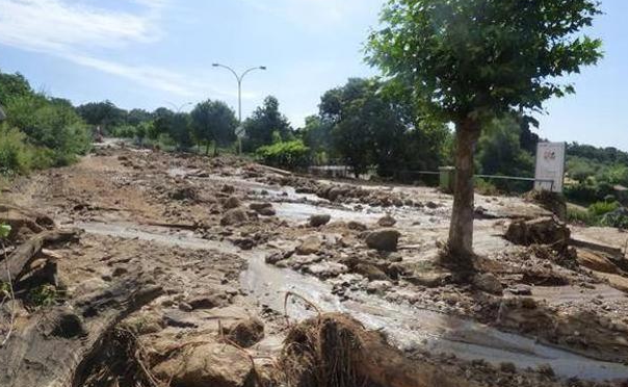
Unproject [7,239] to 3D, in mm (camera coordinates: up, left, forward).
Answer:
(-663, 4387, 8237)

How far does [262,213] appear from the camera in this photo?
52.8 ft

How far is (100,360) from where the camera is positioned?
4.36 m

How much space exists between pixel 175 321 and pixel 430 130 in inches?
259

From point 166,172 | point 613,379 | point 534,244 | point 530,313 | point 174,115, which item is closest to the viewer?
point 613,379

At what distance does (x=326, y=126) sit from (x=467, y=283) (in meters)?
31.5

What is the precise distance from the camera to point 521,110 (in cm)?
870

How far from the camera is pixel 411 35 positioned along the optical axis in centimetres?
922

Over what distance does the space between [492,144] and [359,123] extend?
20085 mm

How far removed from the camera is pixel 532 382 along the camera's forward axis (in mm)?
5504

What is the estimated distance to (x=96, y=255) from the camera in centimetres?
998

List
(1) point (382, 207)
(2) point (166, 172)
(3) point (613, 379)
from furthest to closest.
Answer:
(2) point (166, 172)
(1) point (382, 207)
(3) point (613, 379)

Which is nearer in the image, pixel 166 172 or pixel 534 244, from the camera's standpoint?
pixel 534 244

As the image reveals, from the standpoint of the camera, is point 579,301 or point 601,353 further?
point 579,301

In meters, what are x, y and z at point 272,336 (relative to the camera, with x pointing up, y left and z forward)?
(-1.59, 0.46, 6.42)

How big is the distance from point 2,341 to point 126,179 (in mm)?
21375

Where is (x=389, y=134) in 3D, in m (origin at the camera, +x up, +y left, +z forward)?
(3.39, -4.35, 33.26)

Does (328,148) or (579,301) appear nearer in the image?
(579,301)

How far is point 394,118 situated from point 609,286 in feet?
80.2

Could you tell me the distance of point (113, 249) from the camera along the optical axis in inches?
423

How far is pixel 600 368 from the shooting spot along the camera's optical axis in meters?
6.38

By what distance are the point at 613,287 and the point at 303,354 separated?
681 centimetres

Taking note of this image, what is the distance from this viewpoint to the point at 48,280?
6098 mm
